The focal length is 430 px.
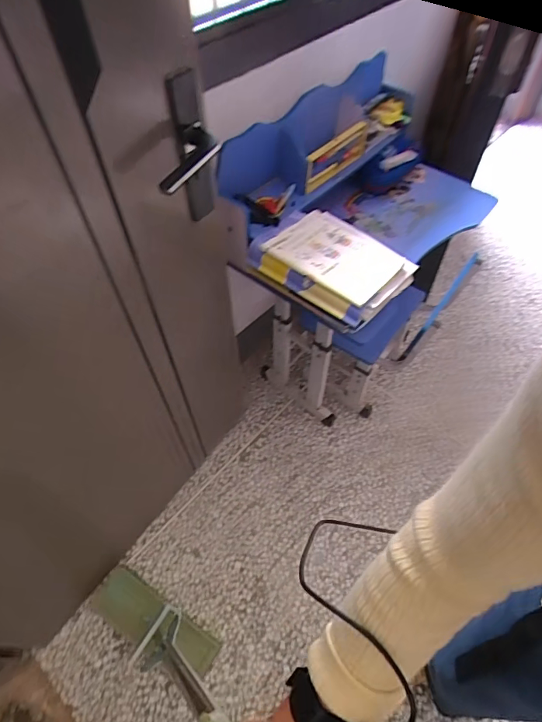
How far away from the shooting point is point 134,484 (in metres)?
1.389

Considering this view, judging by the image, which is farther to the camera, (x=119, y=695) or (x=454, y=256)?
(x=454, y=256)

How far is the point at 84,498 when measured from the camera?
135.6 cm

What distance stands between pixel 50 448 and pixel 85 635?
20.22 inches

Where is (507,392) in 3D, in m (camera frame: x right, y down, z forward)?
(0.826, 0.110, 1.520)

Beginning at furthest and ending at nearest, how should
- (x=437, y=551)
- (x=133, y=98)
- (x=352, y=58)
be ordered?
(x=352, y=58)
(x=133, y=98)
(x=437, y=551)

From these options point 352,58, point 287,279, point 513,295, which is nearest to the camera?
point 287,279

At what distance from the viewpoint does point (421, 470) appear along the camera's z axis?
138.9 centimetres

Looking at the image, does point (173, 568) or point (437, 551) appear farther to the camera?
point (173, 568)

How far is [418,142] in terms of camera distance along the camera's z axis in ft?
4.006

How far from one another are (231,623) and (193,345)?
0.820 meters

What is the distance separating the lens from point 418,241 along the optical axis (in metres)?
1.058

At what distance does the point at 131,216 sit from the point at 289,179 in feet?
1.330

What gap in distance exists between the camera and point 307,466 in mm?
1406

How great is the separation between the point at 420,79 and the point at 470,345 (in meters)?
0.919

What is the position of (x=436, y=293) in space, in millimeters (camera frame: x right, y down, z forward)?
(703, -285, 1844)

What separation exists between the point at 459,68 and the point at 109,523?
1712 millimetres

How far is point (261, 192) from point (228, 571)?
3.340 ft

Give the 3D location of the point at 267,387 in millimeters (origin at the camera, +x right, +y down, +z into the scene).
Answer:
(-13, 97, 1576)

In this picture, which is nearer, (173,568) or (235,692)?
(235,692)

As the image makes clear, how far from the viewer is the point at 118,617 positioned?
1169 millimetres

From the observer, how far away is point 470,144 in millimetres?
1042

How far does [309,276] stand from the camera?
2.929ft
